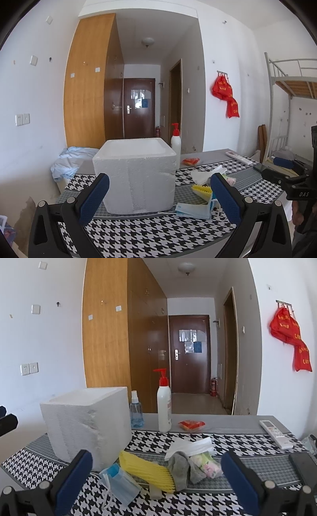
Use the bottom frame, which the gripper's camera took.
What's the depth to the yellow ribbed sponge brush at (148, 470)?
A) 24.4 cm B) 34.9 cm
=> A)
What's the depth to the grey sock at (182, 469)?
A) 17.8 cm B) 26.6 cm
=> B)
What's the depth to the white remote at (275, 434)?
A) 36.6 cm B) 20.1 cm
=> A)
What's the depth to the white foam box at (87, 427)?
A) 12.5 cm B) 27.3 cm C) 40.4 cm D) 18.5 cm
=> B)
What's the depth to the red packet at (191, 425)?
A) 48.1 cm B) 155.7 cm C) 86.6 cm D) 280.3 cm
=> A)
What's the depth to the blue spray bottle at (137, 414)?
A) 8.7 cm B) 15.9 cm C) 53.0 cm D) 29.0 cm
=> C)
